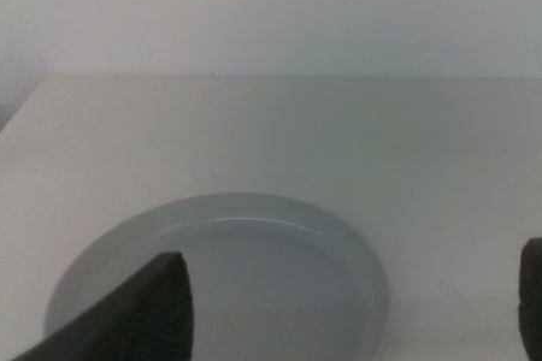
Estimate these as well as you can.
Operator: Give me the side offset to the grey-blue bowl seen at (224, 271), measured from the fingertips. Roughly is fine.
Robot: 8 cm to the left
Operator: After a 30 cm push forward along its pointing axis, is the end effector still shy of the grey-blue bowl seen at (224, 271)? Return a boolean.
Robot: False
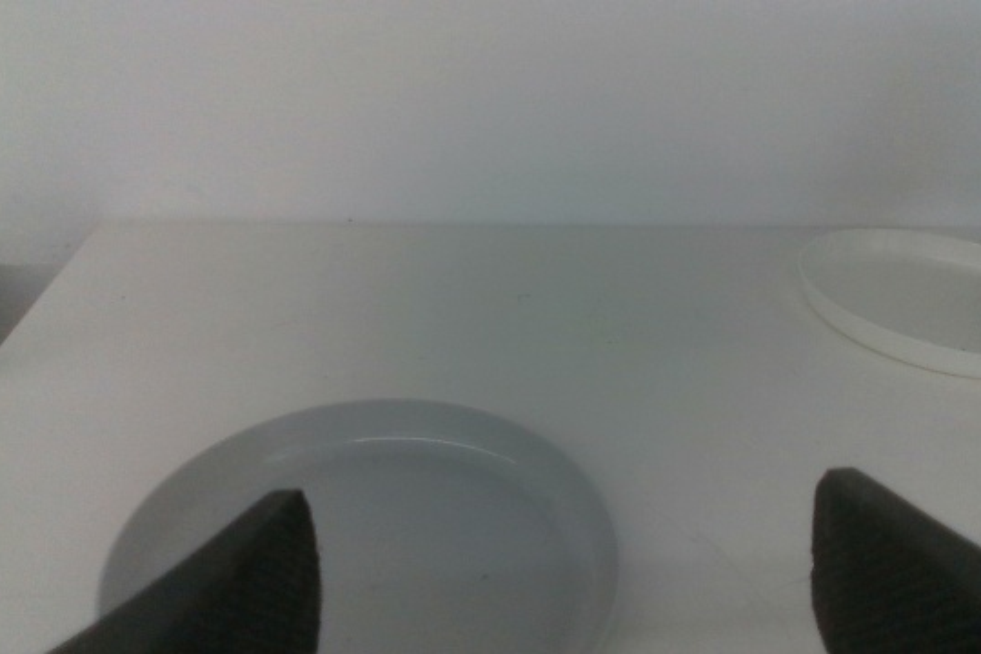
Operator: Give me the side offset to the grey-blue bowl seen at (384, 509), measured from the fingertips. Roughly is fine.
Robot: 7 cm to the left
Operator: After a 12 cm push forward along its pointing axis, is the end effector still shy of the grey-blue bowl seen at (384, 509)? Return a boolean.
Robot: True
